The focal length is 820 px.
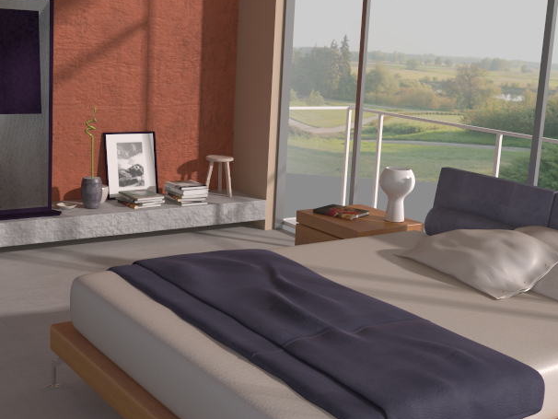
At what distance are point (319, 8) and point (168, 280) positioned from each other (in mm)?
20501

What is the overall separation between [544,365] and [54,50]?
474cm

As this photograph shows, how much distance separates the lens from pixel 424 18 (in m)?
23.0

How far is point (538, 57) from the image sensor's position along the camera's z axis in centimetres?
2299

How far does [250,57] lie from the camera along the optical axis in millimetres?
7170

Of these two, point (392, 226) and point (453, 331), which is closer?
point (453, 331)

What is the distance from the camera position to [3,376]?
13.2 feet

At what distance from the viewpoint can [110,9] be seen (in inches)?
260

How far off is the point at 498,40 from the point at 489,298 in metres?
20.7

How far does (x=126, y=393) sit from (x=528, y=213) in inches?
95.1

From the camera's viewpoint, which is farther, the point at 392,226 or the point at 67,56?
the point at 67,56

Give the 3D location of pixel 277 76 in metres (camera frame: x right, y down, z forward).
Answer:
(-0.01, -1.13, 6.96)

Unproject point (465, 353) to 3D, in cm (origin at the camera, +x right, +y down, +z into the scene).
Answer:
(68, 52, 294)

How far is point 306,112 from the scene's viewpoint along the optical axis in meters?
23.9

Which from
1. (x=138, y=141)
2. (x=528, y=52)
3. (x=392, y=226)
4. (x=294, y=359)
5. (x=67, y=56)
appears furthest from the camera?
(x=528, y=52)

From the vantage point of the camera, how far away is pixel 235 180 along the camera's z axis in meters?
7.55

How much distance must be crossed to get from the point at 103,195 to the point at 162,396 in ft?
12.5

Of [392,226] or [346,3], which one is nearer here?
[392,226]

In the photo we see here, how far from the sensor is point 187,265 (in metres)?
3.81

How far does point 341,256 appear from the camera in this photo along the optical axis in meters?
4.30

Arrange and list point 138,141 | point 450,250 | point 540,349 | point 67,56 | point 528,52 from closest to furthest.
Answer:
point 540,349, point 450,250, point 67,56, point 138,141, point 528,52

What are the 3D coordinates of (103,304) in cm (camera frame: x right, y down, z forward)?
(-74, 40, 346)

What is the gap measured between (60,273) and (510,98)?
1977cm
